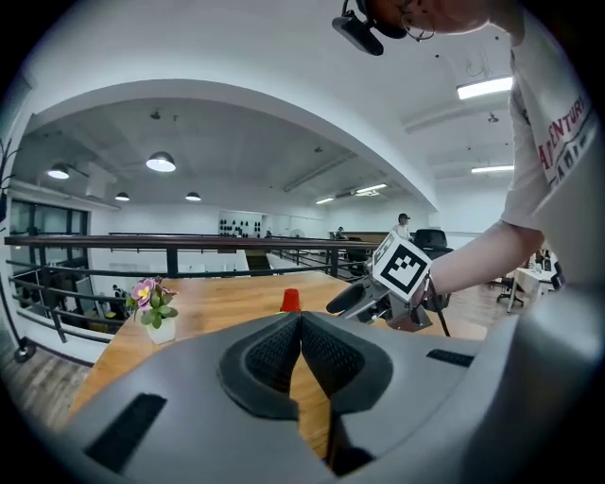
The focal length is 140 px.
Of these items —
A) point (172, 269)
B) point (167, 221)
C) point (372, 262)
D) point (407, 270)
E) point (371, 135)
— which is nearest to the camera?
point (407, 270)

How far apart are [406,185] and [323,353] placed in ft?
10.393

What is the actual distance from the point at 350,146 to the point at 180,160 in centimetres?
489.0

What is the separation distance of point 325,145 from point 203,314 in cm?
386.7

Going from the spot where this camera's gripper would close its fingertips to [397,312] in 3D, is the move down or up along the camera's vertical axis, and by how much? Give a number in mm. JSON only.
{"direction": "down", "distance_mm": 46}

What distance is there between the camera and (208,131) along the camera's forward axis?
2420mm

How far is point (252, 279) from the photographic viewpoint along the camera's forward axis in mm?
769

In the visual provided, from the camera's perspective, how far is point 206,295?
0.502m

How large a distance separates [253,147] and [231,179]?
212.0 centimetres

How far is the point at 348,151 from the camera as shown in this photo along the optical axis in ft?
10.529

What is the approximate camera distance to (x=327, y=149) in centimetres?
324.5

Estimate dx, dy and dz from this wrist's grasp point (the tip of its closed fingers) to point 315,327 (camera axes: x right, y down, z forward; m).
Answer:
(0.003, 0.004, -0.021)

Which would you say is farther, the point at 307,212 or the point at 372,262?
the point at 307,212

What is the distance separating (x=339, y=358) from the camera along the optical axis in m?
0.066

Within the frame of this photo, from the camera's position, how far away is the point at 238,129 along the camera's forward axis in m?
2.525

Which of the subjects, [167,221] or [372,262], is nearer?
[372,262]

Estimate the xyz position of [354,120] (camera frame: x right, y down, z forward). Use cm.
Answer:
(64.4, -143.6, 130.2)

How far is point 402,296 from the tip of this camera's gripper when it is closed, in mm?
144

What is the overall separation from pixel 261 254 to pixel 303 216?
2.415 metres

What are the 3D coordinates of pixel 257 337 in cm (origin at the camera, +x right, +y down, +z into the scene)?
(-2.4, 5.3, 7.0)

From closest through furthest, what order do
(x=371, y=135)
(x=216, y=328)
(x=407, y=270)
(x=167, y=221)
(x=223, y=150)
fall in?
(x=407, y=270) < (x=216, y=328) < (x=371, y=135) < (x=223, y=150) < (x=167, y=221)

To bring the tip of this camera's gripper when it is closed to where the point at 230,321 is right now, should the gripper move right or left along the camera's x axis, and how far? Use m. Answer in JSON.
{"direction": "left", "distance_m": 0.212}

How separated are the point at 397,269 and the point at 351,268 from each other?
2.947 metres

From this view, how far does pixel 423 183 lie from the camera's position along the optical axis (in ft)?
8.549

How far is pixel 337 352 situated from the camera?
6.8 centimetres

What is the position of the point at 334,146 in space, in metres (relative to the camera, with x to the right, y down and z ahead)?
(0.841, -2.385, 3.054)
